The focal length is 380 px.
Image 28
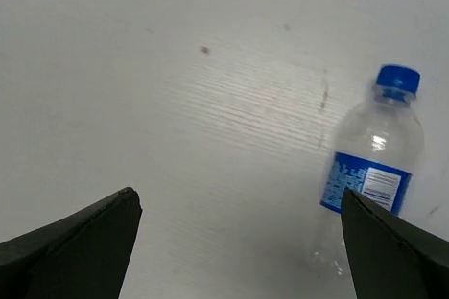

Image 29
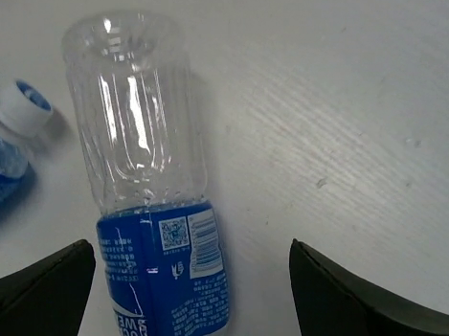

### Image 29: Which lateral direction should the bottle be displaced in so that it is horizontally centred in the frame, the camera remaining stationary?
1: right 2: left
1

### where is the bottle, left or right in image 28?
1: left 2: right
2

